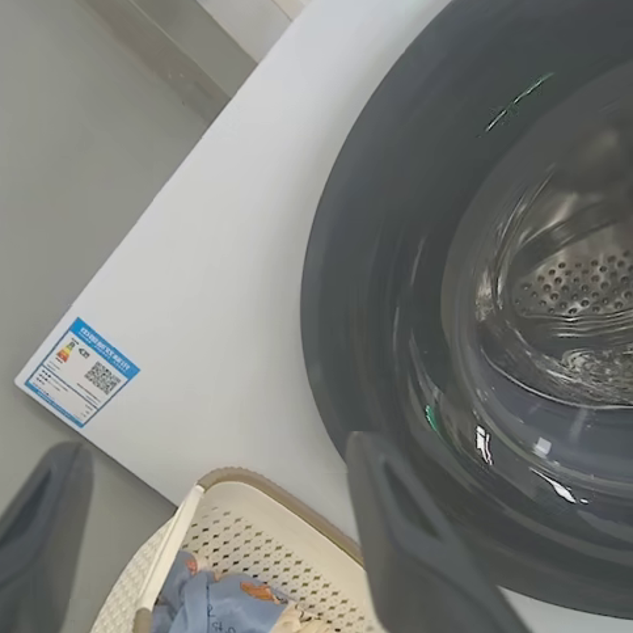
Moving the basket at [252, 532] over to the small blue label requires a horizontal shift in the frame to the left.
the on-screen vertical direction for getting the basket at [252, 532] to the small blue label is up
